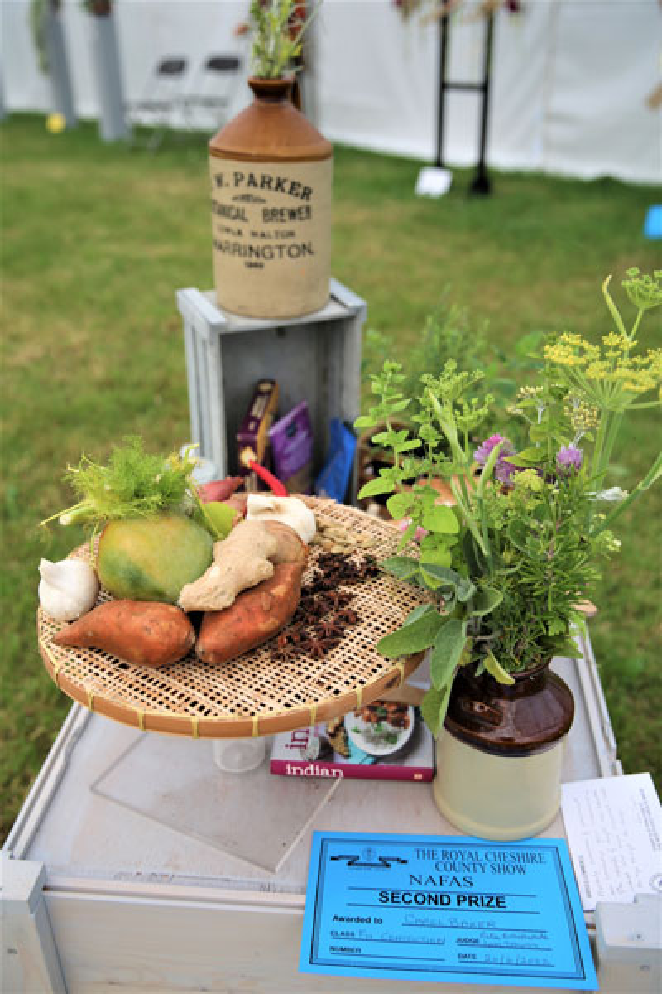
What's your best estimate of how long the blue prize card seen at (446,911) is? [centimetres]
24.2 cm.
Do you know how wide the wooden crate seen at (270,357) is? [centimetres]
21.5 cm.
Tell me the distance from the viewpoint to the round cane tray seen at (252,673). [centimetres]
113.3 cm.
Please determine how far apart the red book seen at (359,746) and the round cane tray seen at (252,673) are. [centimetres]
21.7 cm.
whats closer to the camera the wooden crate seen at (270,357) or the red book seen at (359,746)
The red book.
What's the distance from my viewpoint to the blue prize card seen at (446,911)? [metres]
1.156 m.
